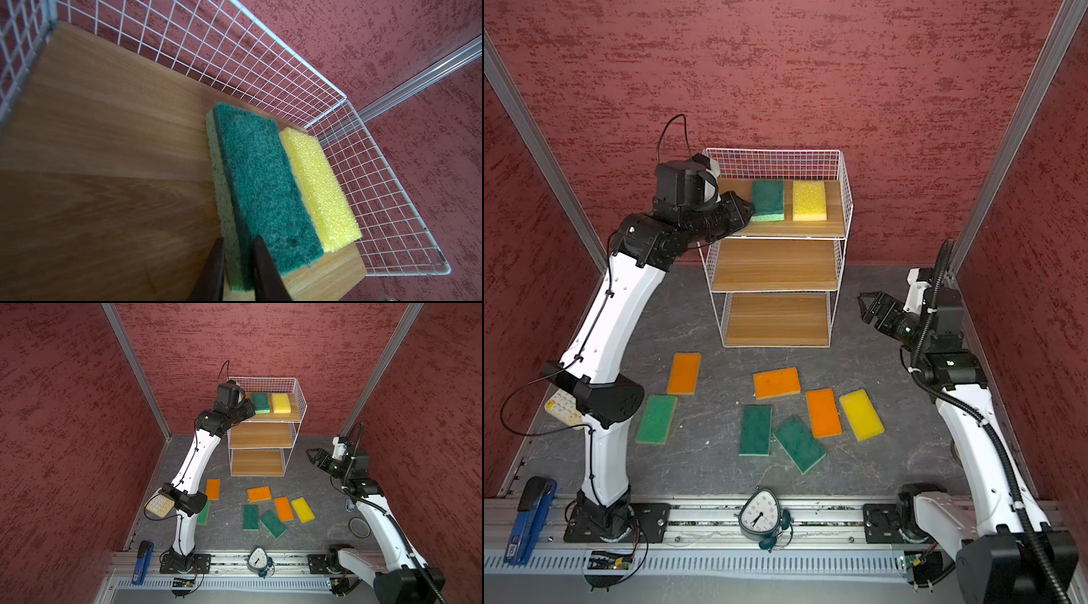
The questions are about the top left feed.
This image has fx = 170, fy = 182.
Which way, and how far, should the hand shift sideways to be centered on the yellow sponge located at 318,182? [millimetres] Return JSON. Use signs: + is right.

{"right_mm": 81}

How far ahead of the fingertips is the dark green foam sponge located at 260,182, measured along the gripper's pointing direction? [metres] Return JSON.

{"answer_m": 0.036}

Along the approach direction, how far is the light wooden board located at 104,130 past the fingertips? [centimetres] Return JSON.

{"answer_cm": 2.6}

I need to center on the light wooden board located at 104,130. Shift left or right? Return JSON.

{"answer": "left"}

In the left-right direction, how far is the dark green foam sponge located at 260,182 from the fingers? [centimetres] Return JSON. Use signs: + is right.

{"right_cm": 1.7}

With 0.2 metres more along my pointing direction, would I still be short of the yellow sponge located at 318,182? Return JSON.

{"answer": false}

